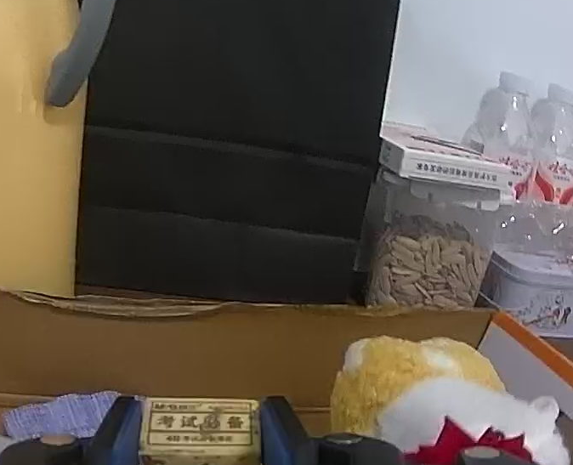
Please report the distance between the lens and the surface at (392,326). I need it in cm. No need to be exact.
Close to 37 centimeters.
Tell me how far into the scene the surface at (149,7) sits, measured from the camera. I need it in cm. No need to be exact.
Somewhere near 45 centimeters.
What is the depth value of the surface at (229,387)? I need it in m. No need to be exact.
0.35 meters or so.
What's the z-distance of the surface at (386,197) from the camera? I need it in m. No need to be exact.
Depth: 0.51 meters.
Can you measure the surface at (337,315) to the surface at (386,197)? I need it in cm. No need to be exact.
I'd say 18 centimeters.
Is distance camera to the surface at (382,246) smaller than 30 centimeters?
no
